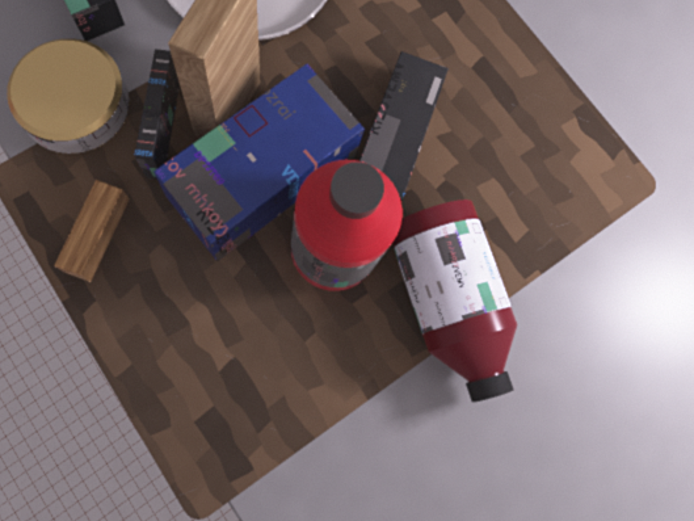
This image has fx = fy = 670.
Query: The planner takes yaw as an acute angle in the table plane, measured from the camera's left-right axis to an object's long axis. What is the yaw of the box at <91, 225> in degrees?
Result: 71 deg
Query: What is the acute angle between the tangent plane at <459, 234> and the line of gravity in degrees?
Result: 79 deg
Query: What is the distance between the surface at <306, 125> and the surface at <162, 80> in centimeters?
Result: 11.3 cm
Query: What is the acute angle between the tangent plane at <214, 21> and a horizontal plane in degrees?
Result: 1 deg
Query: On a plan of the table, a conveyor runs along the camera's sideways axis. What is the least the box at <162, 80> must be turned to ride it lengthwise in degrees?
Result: 85 deg
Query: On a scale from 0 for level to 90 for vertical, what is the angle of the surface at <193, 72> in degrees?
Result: 90 deg
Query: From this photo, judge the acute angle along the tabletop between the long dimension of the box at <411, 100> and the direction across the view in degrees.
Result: 70 deg
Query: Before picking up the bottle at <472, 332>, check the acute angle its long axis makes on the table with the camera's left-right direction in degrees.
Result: 73 deg
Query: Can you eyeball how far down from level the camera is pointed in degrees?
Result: 77 deg
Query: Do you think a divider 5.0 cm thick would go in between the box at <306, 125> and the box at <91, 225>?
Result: no
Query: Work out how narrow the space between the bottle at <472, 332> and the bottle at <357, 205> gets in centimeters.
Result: 0.5 cm
